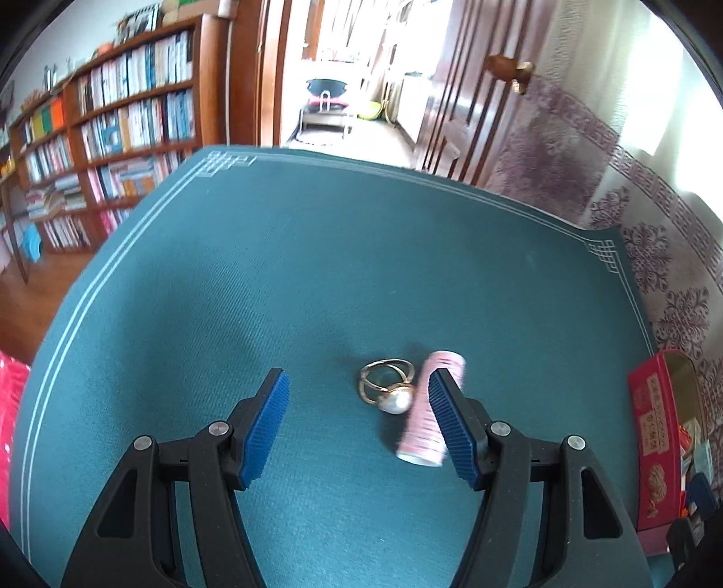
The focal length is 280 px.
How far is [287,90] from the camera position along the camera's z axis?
1.748m

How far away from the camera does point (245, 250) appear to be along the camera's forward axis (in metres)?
0.231

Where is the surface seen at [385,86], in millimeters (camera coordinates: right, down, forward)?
(421, -3269, 3253)

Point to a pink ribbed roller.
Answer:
[431,407]

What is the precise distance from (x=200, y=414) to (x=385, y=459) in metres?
0.118

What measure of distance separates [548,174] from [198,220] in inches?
20.28

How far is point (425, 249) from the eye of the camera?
26.6 centimetres

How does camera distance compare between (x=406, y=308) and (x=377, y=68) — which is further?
(x=377, y=68)

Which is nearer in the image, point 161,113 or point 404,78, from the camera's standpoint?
point 161,113

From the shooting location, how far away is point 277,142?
197.9 centimetres

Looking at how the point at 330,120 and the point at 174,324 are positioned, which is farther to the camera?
the point at 330,120

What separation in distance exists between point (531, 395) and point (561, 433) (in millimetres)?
48

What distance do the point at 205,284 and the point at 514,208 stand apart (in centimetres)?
42.3

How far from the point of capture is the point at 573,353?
21.6 centimetres

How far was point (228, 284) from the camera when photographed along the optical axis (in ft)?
0.679

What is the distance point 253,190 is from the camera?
0.949 ft

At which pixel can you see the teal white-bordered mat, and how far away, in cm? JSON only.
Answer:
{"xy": [316, 271], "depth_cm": 22.8}

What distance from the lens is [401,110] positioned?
10.353ft

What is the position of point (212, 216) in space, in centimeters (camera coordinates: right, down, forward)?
(-15.2, -9.0, 25.4)
